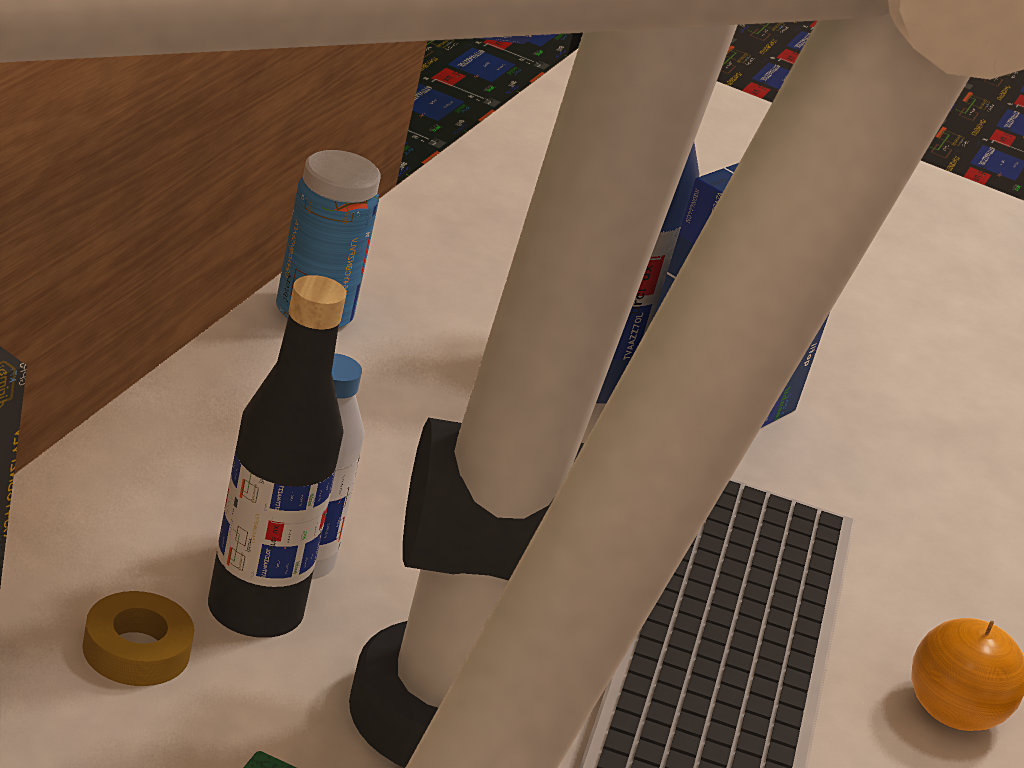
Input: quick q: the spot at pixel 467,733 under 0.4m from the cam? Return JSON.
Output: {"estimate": false}
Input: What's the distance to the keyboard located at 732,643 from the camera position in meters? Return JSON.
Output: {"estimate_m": 1.37}
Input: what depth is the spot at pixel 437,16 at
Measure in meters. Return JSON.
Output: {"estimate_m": 0.66}
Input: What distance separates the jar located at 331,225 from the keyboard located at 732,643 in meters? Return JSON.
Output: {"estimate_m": 0.43}
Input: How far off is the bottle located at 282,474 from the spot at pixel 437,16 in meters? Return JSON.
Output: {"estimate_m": 0.61}
